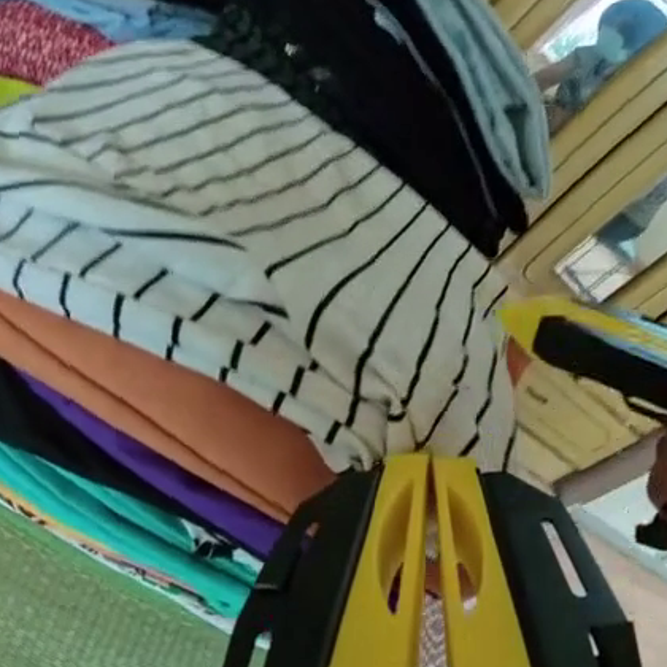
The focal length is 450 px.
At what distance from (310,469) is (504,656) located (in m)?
0.103

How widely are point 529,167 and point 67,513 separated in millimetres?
373

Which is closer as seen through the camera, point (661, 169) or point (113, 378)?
point (113, 378)

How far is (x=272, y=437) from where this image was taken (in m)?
0.149

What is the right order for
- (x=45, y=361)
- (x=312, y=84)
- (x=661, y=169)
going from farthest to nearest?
1. (x=661, y=169)
2. (x=312, y=84)
3. (x=45, y=361)

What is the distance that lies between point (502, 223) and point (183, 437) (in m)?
0.340

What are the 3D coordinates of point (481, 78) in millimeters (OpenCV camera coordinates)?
(97, -198, 309)

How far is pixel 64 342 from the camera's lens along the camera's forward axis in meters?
0.142

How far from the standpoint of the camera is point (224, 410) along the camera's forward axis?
147 mm

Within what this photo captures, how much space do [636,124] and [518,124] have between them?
1.714 feet

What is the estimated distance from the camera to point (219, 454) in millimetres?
146

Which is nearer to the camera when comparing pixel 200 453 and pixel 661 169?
pixel 200 453

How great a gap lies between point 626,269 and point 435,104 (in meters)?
0.685

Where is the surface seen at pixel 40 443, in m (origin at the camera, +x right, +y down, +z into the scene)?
(-0.123, 0.035, 0.164)

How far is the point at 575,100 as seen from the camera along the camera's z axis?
2.194 ft

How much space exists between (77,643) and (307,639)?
19.4 cm

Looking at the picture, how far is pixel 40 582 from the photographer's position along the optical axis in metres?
0.188

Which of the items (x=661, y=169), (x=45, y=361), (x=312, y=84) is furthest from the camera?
(x=661, y=169)

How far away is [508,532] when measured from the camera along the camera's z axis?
3.20 inches

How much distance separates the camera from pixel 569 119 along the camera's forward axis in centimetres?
67.7

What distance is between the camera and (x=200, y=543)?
0.182m

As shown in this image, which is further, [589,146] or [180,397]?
[589,146]

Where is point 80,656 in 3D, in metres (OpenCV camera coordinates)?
(-0.139, 0.144, 0.168)
